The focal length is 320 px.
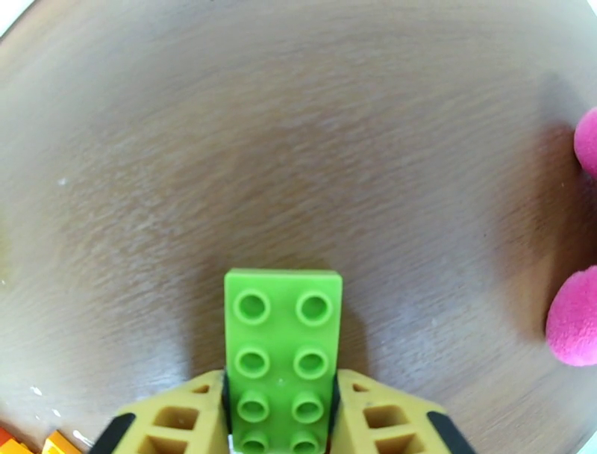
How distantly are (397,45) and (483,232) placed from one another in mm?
70

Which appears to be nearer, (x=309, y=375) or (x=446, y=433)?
(x=446, y=433)

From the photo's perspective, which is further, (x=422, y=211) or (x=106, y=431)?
(x=422, y=211)

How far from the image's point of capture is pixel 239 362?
0.246 feet

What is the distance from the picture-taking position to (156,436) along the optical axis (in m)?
0.053

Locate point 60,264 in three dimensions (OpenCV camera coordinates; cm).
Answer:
(-8.2, 1.2, 8.9)

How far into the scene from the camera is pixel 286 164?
89mm

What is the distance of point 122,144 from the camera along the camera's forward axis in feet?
0.287

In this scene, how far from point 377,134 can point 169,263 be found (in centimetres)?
7.4

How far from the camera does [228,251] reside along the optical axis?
90mm

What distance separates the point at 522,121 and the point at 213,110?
115 millimetres

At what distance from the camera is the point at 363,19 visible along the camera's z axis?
0.087 metres

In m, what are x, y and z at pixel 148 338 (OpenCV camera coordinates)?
(-0.045, 0.035, 0.090)

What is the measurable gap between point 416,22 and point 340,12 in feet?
0.096

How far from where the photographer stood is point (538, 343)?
93 millimetres

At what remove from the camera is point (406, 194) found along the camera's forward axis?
0.089 meters
